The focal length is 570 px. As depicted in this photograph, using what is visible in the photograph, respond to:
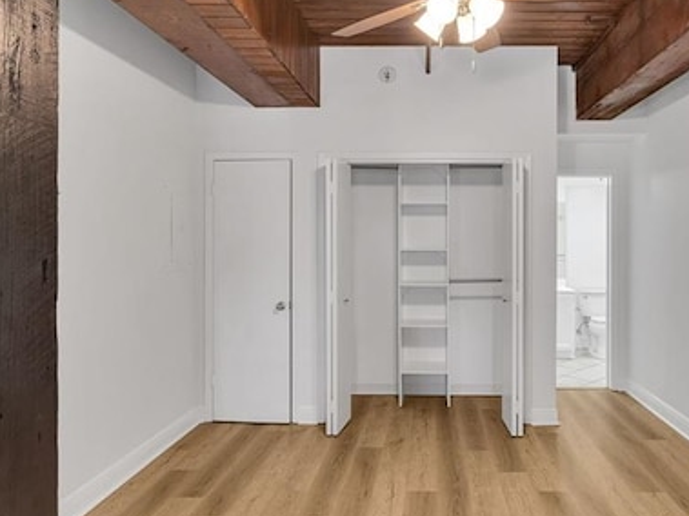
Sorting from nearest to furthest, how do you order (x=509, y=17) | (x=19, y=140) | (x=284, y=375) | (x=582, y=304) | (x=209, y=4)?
(x=19, y=140), (x=209, y=4), (x=509, y=17), (x=284, y=375), (x=582, y=304)

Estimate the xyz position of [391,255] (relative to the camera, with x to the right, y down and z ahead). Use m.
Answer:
(0.42, -0.03, 4.88)

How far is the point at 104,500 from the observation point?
10.9ft

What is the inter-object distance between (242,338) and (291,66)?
211 centimetres

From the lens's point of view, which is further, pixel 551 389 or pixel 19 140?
pixel 551 389

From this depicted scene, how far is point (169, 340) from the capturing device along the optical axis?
13.5 feet

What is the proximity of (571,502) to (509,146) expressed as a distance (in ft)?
8.09

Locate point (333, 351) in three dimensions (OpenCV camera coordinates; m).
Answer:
(-0.06, 0.65, 4.05)

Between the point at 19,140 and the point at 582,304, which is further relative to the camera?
the point at 582,304

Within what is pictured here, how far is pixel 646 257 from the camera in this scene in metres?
4.45

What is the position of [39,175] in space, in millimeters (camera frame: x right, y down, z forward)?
(-650, -182, 1352)

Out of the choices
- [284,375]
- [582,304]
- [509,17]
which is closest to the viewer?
[509,17]

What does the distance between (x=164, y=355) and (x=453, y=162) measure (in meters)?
2.43

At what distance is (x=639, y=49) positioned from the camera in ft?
10.0

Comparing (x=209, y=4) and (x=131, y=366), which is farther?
(x=131, y=366)

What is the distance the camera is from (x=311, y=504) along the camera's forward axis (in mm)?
3091

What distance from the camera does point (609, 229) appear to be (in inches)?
193

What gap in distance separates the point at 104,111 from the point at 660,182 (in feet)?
12.7

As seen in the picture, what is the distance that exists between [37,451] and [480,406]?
3750 mm

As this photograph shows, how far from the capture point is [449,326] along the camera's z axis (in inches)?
186

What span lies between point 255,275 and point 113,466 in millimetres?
1603

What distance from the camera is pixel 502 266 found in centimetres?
454

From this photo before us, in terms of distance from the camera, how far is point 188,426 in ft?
14.4
